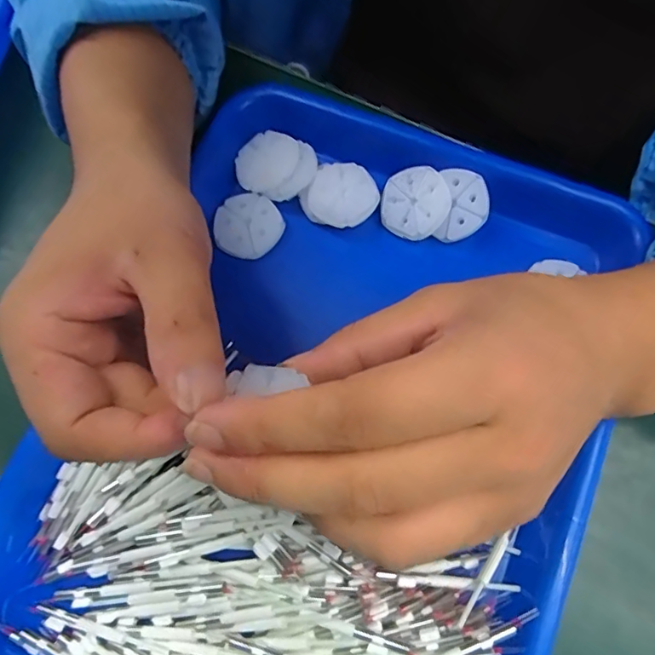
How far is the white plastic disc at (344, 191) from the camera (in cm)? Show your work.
Opposite edges: (300, 196), (379, 196)
True span ~ 4.4 cm
Span in pixels = 379 - 300 = 79 px
Focal length ~ 510 px
Depth = focal length * true span / span in pixels = 510 * 4.4 / 79 = 28.4 cm
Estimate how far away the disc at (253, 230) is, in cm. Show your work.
Opposite edges: (212, 226), (285, 226)
True span ~ 4.1 cm
Span in pixels = 285 - 212 = 73 px
Depth = focal length * true span / span in pixels = 510 * 4.1 / 73 = 28.6 cm
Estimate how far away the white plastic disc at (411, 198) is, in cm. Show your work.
Opposite edges: (415, 166), (415, 241)
True span ~ 4.1 cm
Span in pixels = 241 - 166 = 75 px
Depth = focal length * true span / span in pixels = 510 * 4.1 / 75 = 27.9 cm
